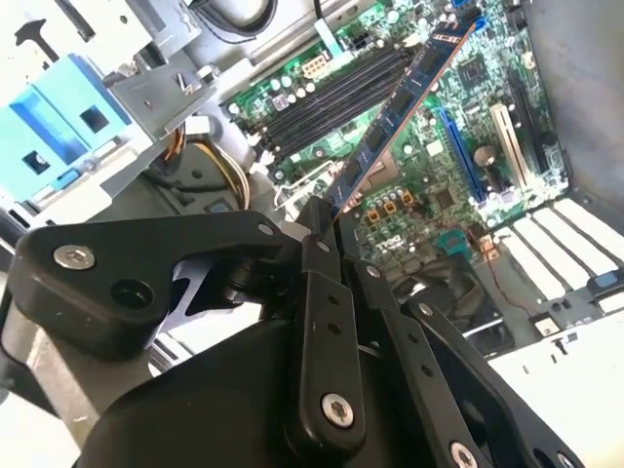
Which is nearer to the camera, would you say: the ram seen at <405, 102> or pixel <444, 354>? Pixel <444, 354>.
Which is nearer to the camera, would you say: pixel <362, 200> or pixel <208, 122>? Pixel <208, 122>.
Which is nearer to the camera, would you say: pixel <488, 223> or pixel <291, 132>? Pixel <291, 132>.
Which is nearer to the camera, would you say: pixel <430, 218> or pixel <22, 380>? Pixel <22, 380>.
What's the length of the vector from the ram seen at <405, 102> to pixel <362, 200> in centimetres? 23.5 cm.
